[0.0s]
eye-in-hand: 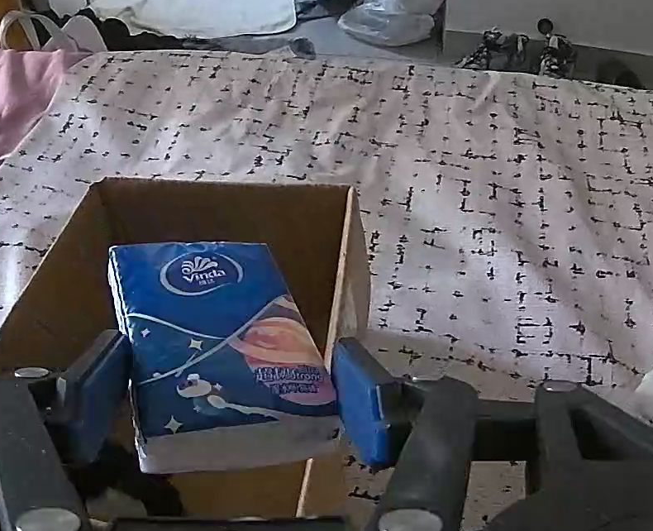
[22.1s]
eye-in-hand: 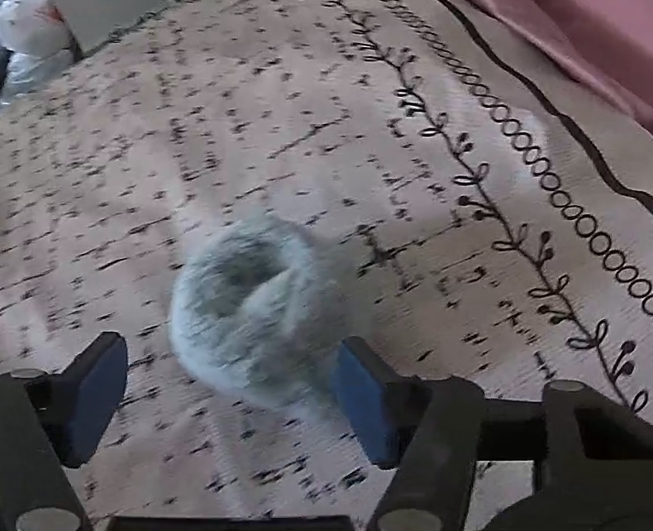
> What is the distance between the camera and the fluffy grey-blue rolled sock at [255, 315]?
From the lens, the fluffy grey-blue rolled sock at [255, 315] is about 24.5 cm away.
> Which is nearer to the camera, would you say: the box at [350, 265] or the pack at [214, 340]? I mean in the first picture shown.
In the comparison between the box at [350, 265] and the pack at [214, 340], the closer to the camera is the pack.
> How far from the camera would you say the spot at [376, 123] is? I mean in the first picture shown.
Measured from the camera, the spot at [376, 123] is 56.3 cm away.
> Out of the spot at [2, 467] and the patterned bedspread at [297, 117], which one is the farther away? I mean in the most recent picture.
When the spot at [2, 467] and the patterned bedspread at [297, 117] are compared by camera distance, the farther is the patterned bedspread at [297, 117].
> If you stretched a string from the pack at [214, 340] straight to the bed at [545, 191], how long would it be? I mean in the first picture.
Measured point to point, the pack at [214, 340] and the bed at [545, 191] are 41.5 cm apart.
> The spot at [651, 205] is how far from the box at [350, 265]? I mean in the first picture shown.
A straight line from the box at [350, 265] to the spot at [651, 205] would be 33.0 cm long.
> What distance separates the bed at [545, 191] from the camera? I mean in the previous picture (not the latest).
Along the camera's viewing axis, the bed at [545, 191] is 49.1 cm out.
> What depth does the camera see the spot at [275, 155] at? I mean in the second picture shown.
The spot at [275, 155] lies at roughly 37.1 cm from the camera.
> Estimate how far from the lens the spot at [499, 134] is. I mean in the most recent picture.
The estimated depth of the spot at [499, 134] from the camera is 31.8 cm.
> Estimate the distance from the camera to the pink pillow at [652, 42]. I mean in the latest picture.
Relative to the camera, the pink pillow at [652, 42] sits at a depth of 33.1 cm.
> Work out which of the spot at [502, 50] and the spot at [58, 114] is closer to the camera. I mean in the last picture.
Between the spot at [502, 50] and the spot at [58, 114], the one closer to the camera is the spot at [502, 50].
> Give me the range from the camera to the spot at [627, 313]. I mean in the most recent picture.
Looking through the camera, the spot at [627, 313] is about 23.8 cm away.
